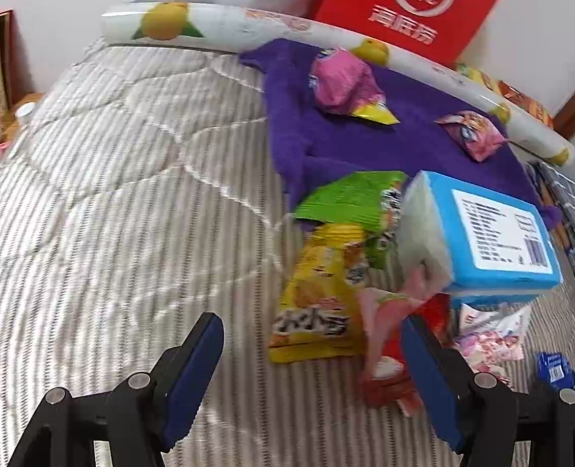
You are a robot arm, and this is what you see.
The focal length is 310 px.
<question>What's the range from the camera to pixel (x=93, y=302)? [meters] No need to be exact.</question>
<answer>0.16 m</answer>
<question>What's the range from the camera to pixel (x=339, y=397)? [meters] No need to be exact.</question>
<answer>0.17 m</answer>
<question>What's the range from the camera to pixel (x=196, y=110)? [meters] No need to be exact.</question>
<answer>0.26 m</answer>
